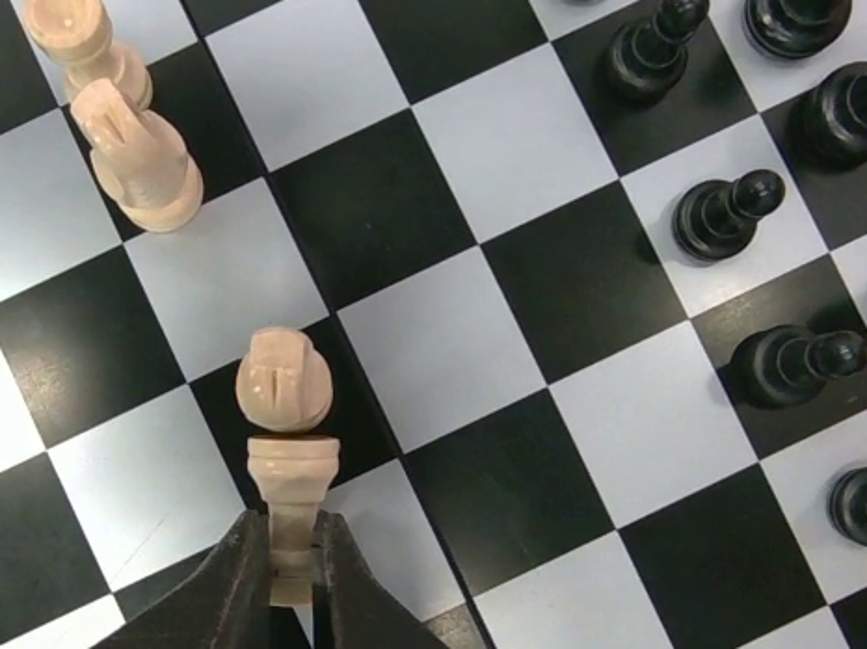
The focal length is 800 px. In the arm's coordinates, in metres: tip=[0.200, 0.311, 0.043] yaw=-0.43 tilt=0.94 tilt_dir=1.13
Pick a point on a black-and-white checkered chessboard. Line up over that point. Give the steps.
Black-and-white checkered chessboard: at (642, 415)
Going straight down, the gripper lands at: (293, 533)
Offset right in the image: about 0.069 m
Offset up in the image: about 0.023 m
Image right, in the arm's axes = (cos(yaw), sin(yaw)) = (cos(-0.43), sin(-0.43)) = (0.909, -0.417)
Image up, in the arm's axes = (-sin(yaw), cos(yaw)) = (0.417, 0.909)
Move = offset right * image right + offset up * image up = 0.069 * (0.909, -0.417) + 0.023 * (0.417, 0.909) = (0.072, -0.008) m
Target = tip + move = (0.200, 0.311) + (0.072, -0.008) = (0.272, 0.303) m
Distance to move = sqrt(0.072^2 + (-0.008)^2) = 0.072 m
Already lined up (within 0.02 m)? 0.072 >= 0.02, so no
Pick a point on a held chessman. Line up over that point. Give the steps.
Held chessman: at (285, 387)
Going straight down, the gripper lands at: (293, 533)
Offset right in the image: about 0.000 m
Offset up in the image: about 0.024 m
Image right, in the arm's axes = (cos(yaw), sin(yaw)) = (cos(-0.43), sin(-0.43)) = (0.909, -0.417)
Image up, in the arm's axes = (-sin(yaw), cos(yaw)) = (0.417, 0.909)
Move = offset right * image right + offset up * image up = 0.000 * (0.909, -0.417) + 0.024 * (0.417, 0.909) = (0.010, 0.022) m
Target = tip + move = (0.200, 0.311) + (0.010, 0.022) = (0.210, 0.333) m
Distance to move = sqrt(0.010^2 + 0.022^2) = 0.024 m
Already lined up (within 0.02 m)? 0.024 >= 0.02, so no
